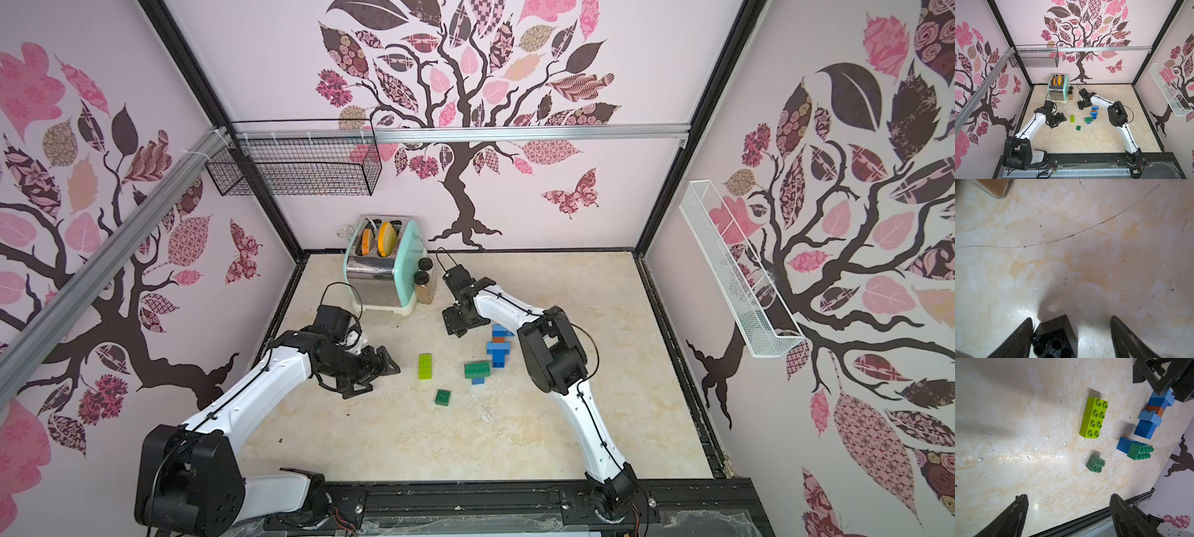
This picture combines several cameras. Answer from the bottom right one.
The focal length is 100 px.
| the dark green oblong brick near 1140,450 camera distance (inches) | 8.7 |
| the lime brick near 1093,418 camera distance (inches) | 6.7 |
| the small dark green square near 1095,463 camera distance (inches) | 8.7 |
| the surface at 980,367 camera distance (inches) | 3.5 |
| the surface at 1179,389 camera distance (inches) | 6.0 |
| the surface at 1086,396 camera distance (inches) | 6.6 |
